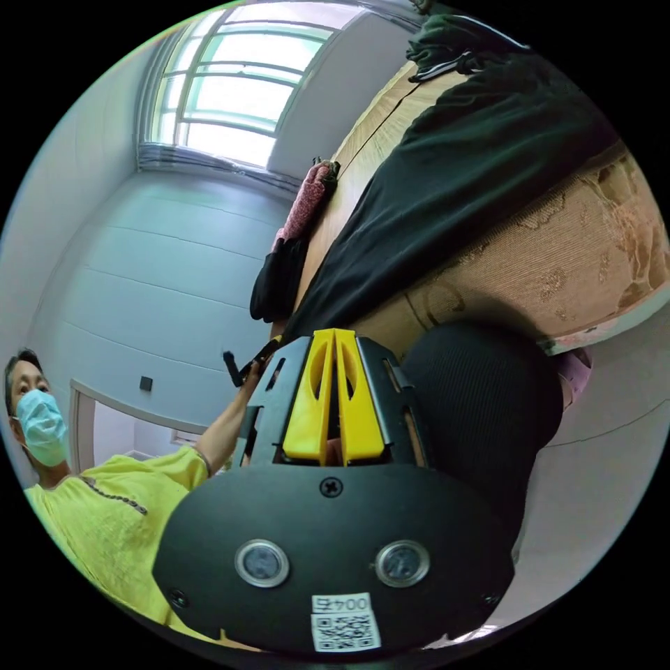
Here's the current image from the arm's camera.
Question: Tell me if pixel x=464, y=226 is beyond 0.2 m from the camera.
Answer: Nope.

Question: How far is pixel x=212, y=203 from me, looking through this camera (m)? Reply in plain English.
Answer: From the viewpoint of this photo, pixel x=212, y=203 is 1.593 m away.

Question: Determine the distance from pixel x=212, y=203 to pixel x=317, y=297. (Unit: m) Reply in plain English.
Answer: distance from pixel x=212, y=203 to pixel x=317, y=297 is roughly 2.324 m

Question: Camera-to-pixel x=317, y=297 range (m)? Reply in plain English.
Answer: The camera sees pixel x=317, y=297 at a depth of 0.401 m.

